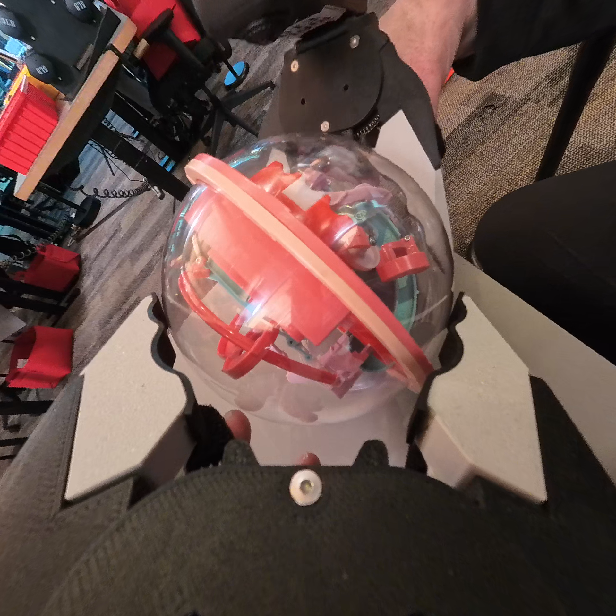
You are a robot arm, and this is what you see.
The camera is separated from the spot at pixel (89, 611) by 0.04 meters.
The straight-line distance between the spot at pixel (46, 288) and the spot at pixel (252, 273) is 3.44 meters.
Of the spot at pixel (11, 406) and the spot at pixel (252, 273), the one with the larger depth is the spot at pixel (11, 406).
The estimated depth of the spot at pixel (94, 167) from the camera is 3.32 meters.
Measured from the camera, the farther of the spot at pixel (72, 469) and the spot at pixel (46, 288) is the spot at pixel (46, 288).
Looking through the camera, the spot at pixel (112, 327) is about 1.92 meters away.
The estimated distance from the spot at pixel (72, 469) to the spot at pixel (11, 406) is 2.52 meters.
